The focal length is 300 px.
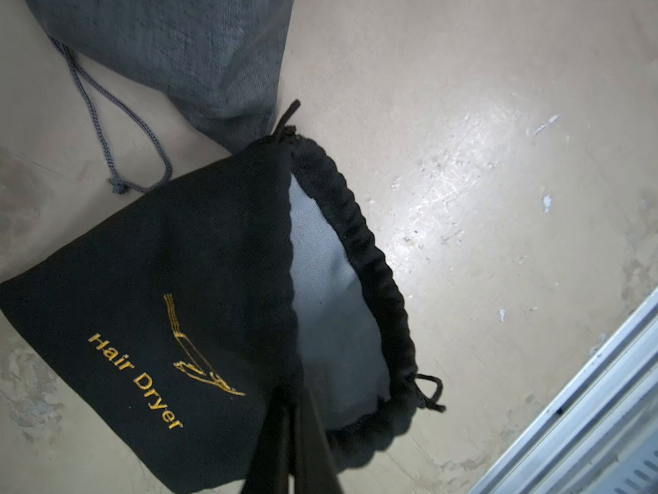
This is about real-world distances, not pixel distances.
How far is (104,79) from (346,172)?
0.16 m

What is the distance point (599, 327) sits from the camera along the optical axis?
258 millimetres

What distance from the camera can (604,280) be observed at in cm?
24.7

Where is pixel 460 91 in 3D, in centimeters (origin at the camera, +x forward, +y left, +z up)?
(19.8, -8.3, 9.3)

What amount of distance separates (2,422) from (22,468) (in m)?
0.04

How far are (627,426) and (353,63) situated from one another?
1.149 ft

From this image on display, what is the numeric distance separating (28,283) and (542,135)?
35.5 cm

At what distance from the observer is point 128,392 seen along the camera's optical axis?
8.04 inches

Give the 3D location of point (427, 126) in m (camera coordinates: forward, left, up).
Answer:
(0.201, -0.063, 0.074)

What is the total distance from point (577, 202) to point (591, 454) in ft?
0.69

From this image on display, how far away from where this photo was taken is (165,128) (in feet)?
0.59

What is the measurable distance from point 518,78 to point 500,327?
0.17m

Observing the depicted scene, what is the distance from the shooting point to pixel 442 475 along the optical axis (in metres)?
0.28

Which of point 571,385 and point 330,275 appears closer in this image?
point 330,275

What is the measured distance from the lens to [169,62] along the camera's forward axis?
126 mm

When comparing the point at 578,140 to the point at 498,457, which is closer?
the point at 578,140

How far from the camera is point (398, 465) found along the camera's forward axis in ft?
0.89

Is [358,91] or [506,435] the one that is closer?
[358,91]

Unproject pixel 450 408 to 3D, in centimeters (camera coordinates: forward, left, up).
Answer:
(26.3, -9.7, -12.3)

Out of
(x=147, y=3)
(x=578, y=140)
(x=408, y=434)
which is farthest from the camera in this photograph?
(x=408, y=434)

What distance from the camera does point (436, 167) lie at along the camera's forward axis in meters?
0.21

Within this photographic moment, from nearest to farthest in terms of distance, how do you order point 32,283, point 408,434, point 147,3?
1. point 147,3
2. point 32,283
3. point 408,434

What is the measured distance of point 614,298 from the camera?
0.828 ft
